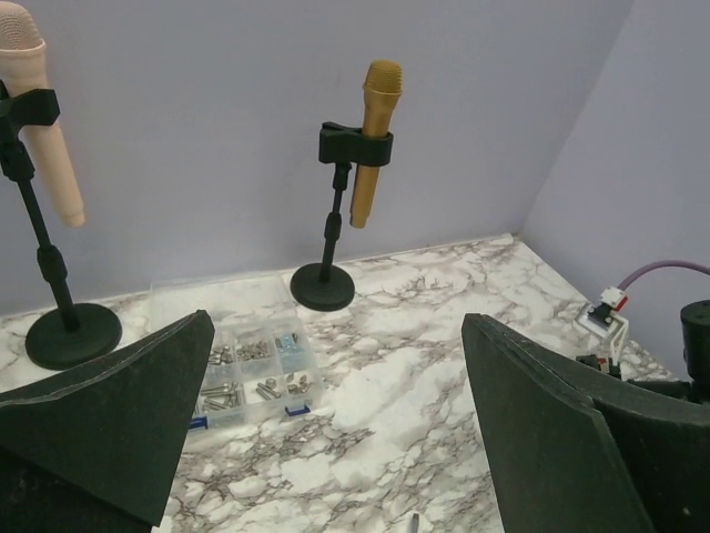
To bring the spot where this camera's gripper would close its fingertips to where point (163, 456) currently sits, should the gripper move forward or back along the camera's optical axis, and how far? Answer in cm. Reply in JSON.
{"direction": "back", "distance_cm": 3.7}

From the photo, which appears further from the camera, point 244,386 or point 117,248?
point 117,248

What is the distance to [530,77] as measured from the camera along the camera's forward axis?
2.448 feet

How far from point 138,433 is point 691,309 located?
0.44 metres

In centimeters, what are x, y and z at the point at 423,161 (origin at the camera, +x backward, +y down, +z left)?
(-76.1, -19.3, -11.4)

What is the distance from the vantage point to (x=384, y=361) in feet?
2.13

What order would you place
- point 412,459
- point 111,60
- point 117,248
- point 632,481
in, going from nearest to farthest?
point 632,481 → point 111,60 → point 412,459 → point 117,248

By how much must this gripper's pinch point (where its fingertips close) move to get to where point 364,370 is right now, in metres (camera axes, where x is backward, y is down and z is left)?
(-0.481, 0.124, -0.016)

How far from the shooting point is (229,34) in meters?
0.50

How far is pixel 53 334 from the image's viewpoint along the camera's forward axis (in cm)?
55.9

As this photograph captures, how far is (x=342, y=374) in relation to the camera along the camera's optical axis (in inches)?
24.33

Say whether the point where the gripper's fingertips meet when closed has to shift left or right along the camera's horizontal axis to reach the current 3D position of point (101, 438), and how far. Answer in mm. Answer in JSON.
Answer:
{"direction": "left", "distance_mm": 44}

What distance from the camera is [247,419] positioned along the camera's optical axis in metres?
0.54

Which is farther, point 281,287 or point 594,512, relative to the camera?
point 281,287

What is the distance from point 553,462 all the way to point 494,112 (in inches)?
30.53

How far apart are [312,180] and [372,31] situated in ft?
0.74

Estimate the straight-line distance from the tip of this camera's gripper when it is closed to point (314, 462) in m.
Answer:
0.42

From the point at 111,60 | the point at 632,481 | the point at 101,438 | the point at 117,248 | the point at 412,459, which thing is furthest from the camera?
the point at 117,248

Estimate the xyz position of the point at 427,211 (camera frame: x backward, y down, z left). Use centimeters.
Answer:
(-84.9, -11.8, -13.6)

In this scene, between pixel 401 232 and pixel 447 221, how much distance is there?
4.46 inches

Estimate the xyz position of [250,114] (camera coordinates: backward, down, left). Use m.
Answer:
(-0.575, -0.208, 0.143)

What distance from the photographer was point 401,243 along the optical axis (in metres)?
0.88

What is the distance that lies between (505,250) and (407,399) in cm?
48.8

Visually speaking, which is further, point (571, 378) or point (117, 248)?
point (117, 248)

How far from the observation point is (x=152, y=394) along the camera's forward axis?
10.6cm

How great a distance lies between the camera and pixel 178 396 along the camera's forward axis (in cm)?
12.1

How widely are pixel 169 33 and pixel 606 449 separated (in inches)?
21.98
